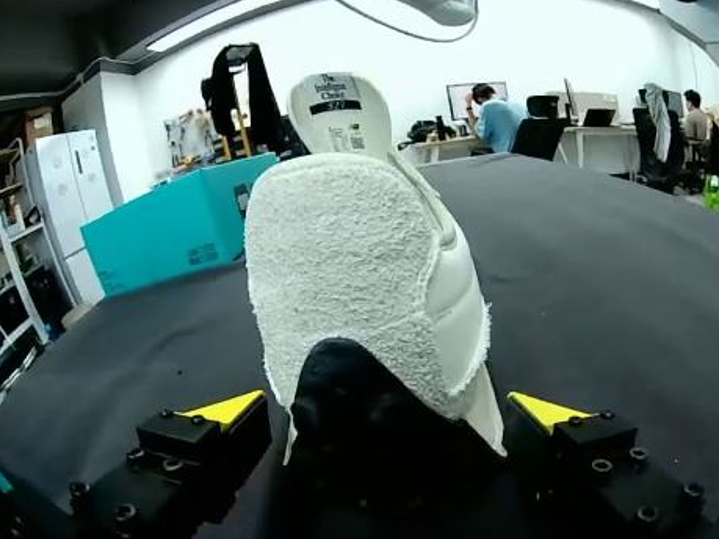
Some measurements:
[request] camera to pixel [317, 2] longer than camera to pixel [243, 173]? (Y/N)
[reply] Y
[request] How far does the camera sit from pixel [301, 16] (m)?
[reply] 2.56 m
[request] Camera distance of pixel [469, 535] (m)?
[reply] 0.08 m
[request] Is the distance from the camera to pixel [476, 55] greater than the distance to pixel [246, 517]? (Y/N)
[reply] Y
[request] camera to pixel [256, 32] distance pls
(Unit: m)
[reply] 2.62 m
